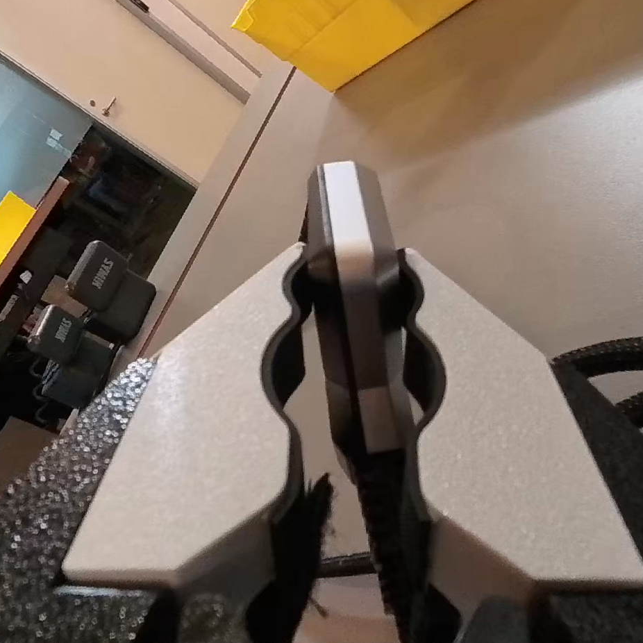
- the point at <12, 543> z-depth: 6.9 centimeters.
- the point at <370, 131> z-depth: 39.2 centimeters.
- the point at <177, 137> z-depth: 439.7 centimeters.
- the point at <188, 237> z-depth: 68.5 centimeters.
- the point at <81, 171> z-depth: 401.2 centimeters.
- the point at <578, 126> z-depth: 21.7 centimeters.
